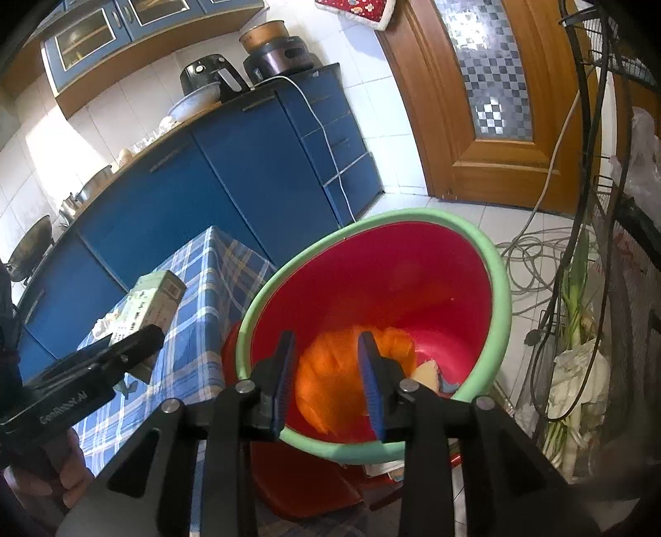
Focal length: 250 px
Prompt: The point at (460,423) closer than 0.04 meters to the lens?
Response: Nope

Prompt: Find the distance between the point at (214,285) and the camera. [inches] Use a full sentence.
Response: The distance between the lens and the point at (214,285) is 11.7 inches.

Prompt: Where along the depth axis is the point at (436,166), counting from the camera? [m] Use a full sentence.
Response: Looking through the camera, the point at (436,166) is about 1.006 meters away.

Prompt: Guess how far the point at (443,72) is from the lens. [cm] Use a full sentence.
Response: The point at (443,72) has a depth from the camera of 65.2 centimeters.

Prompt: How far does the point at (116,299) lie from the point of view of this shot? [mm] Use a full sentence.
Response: The point at (116,299) sits 579 millimeters from the camera.

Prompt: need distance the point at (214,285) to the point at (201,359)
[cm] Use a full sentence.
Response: Measured point to point, the point at (214,285) and the point at (201,359) are 12.1 centimeters apart.

